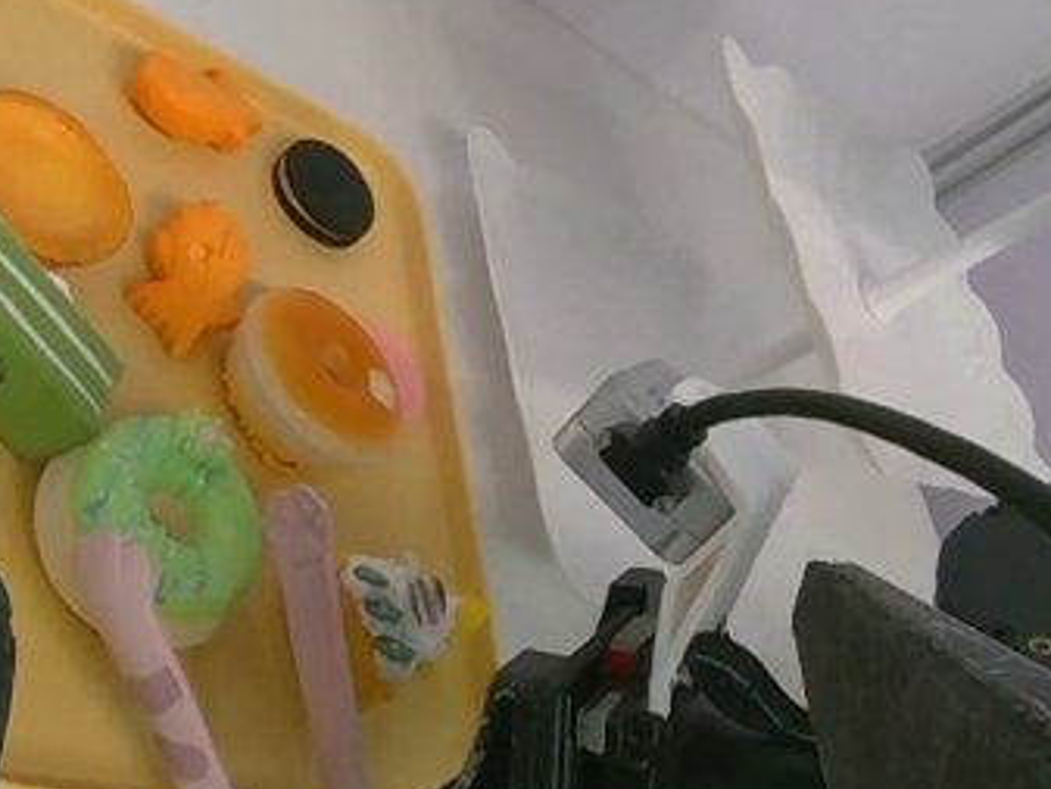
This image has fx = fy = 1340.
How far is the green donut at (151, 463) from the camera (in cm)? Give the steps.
Actual span ~ 6.0 cm
Edges: (107, 430), (250, 582)
Apparent span = sqrt((250 - 107)**2 + (582 - 430)**2) = 209 px
Depth = focal length * actual span / apparent span = 1340 * 6.0 / 209 = 38.5 cm
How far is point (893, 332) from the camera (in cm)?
58.3
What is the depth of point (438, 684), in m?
0.471
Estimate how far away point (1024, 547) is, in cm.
24.3
